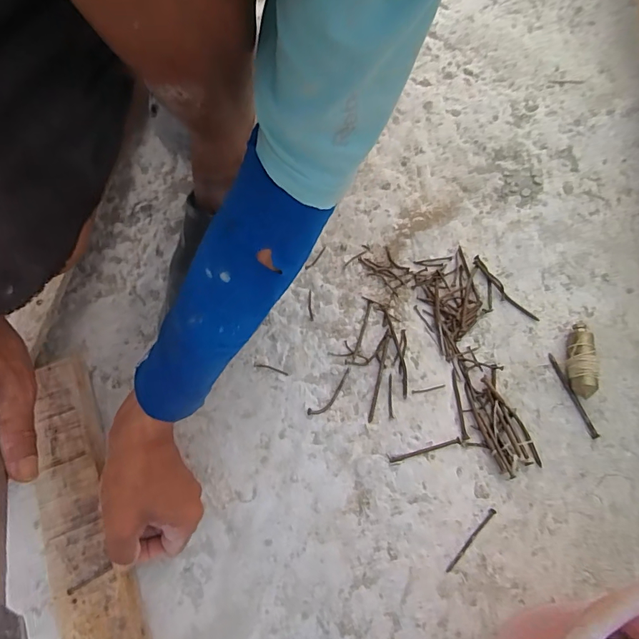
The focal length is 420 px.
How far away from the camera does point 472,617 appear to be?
0.39m

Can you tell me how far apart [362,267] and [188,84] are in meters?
0.30

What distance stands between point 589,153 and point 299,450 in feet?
1.77

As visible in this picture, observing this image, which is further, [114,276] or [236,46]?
[114,276]

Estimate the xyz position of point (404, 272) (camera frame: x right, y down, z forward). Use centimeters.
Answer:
(10.1, -5.5, 50.1)

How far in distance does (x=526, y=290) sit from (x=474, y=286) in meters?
0.06

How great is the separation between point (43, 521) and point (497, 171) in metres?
0.63

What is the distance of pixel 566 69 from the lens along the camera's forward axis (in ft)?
2.03

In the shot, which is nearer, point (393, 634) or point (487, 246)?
point (393, 634)

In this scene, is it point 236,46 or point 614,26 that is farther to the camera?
point 614,26

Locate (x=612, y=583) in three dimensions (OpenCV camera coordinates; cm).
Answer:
(27.2, 24.5, 39.5)

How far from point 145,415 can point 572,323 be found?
45.3 centimetres

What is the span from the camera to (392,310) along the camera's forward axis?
483 mm

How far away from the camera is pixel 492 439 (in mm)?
437

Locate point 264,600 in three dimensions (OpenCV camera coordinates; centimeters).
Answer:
(-5.0, 25.3, 38.3)

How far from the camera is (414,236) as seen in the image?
0.52 metres

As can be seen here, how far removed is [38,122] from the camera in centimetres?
24.3

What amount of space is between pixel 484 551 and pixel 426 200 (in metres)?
0.40

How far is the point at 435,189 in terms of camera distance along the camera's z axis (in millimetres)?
544

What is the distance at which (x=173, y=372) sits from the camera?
1.040ft

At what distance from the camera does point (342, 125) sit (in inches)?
10.17

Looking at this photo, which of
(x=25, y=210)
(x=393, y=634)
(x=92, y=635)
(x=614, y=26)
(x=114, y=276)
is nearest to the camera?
(x=25, y=210)

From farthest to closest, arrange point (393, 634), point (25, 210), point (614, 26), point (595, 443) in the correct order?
point (614, 26)
point (595, 443)
point (393, 634)
point (25, 210)
